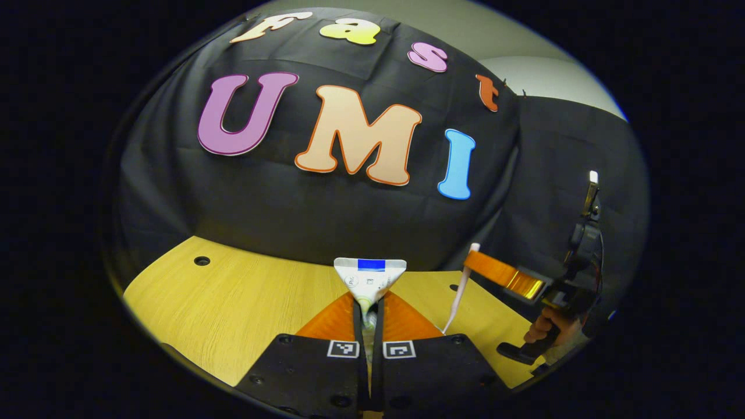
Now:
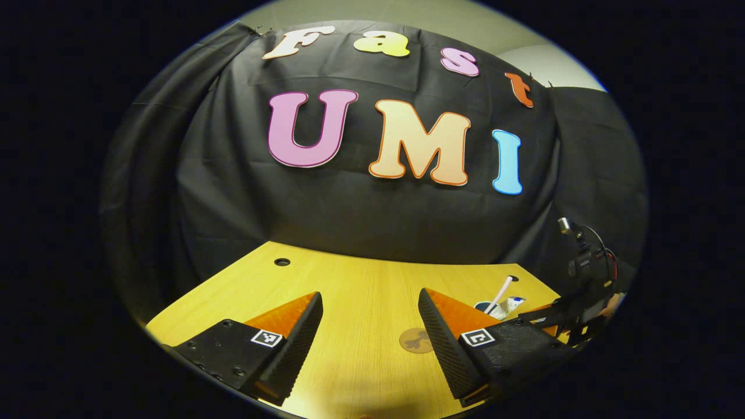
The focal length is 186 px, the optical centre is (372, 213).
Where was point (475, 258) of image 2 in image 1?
[412, 263]
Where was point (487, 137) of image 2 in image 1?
[439, 135]
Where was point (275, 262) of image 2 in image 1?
[195, 260]
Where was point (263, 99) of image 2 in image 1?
[209, 81]
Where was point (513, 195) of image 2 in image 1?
[460, 200]
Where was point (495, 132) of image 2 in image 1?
[448, 132]
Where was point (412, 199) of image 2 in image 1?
[343, 198]
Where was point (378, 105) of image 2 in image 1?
[319, 90]
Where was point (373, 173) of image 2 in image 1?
[299, 165]
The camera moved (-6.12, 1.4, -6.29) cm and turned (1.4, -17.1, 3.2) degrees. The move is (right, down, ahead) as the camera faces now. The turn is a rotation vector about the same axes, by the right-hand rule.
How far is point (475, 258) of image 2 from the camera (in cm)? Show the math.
Same point in image 1: (412, 263)
Lens distortion: too large to triangulate
Depth ~ 68.2 cm
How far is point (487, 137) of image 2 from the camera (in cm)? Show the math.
Same point in image 1: (439, 135)
Lens distortion: too large to triangulate
Depth ~ 55.7 cm
